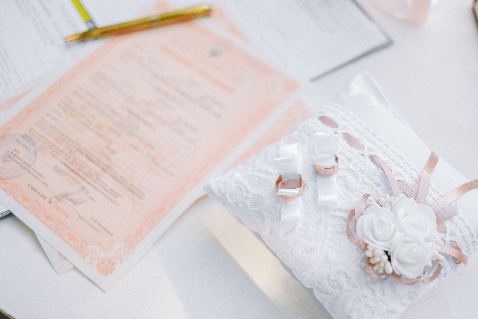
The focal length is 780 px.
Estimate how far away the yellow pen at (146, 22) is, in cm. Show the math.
Edges: (65, 40), (211, 8)
Physical size across the line of sight ≈ 14.0 cm
Size in the image = √((211 - 65)² + (40 - 8)²) = 149 px
Distance = focal length × physical size / size in the image = 780 × 14.0 / 149 = 73.3 cm
